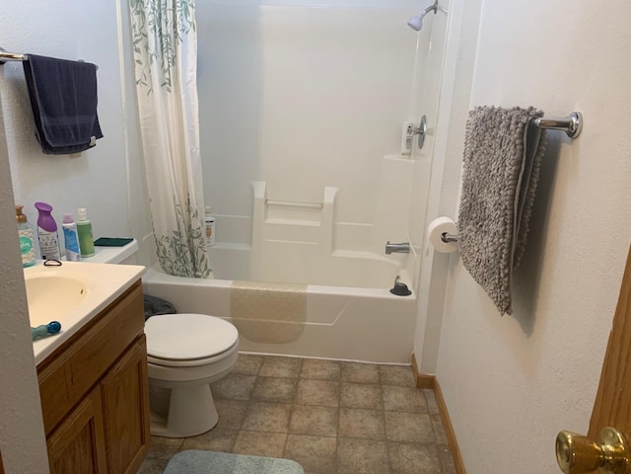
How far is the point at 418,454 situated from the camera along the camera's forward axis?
1.88m

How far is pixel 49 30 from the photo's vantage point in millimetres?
1721

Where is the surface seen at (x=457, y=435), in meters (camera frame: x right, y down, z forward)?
(0.55, 0.76, 1.82)

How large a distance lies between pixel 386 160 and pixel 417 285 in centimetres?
92

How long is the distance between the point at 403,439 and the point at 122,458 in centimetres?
109

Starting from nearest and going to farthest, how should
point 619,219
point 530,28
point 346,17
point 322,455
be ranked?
point 619,219 → point 530,28 → point 322,455 → point 346,17

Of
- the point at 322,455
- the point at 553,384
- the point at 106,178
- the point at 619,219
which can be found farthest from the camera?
the point at 106,178

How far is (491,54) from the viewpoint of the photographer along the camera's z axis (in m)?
1.63

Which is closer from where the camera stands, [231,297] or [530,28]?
[530,28]

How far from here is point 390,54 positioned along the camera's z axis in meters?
2.80

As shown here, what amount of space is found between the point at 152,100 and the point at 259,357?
142 cm

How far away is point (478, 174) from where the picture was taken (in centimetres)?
136

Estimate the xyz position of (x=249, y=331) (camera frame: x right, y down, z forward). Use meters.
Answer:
(-0.35, 0.50, 2.53)

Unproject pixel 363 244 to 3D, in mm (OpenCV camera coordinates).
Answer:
(314, 49, 3111)

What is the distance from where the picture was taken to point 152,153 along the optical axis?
7.84 feet

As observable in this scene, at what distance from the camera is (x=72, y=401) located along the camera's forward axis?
1175 mm

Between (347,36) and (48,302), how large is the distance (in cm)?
218

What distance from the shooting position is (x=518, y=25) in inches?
54.7

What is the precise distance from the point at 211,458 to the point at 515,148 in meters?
1.54

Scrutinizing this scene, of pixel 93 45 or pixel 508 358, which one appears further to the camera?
pixel 93 45

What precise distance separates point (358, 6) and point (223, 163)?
1.25 m

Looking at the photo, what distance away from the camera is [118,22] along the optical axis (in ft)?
7.21

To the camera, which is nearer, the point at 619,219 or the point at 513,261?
the point at 619,219
